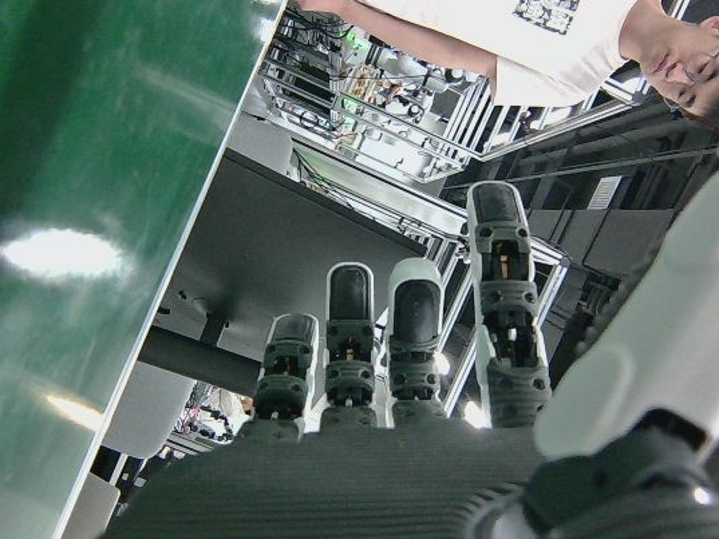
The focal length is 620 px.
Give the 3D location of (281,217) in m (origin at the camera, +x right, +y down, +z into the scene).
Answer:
(-0.065, -0.043, 0.518)

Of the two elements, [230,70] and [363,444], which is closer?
[363,444]

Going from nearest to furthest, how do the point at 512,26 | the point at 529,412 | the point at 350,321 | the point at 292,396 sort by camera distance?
the point at 529,412 → the point at 292,396 → the point at 350,321 → the point at 512,26

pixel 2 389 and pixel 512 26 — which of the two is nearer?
pixel 2 389

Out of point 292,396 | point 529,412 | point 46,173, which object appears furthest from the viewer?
point 292,396

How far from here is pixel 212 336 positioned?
0.685 metres

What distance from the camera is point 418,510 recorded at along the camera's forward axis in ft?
0.238

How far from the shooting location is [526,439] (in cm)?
9.0

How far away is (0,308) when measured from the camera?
122 mm

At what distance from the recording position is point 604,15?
1269mm

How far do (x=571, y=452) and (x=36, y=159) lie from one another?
0.098 metres

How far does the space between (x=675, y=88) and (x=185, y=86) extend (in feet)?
4.181

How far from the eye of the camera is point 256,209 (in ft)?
1.702

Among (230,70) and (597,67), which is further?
(597,67)

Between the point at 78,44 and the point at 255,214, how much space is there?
422mm

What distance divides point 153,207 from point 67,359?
53 mm

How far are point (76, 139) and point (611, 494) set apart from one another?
0.110 meters

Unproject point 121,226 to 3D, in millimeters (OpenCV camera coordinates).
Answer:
(-66, -12, 172)

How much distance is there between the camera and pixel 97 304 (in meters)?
0.183

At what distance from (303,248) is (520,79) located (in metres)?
0.995

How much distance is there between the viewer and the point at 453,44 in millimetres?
1352

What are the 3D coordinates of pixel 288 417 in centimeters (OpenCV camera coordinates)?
(-2.2, 4.5, 18.9)

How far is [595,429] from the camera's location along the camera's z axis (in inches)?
2.79
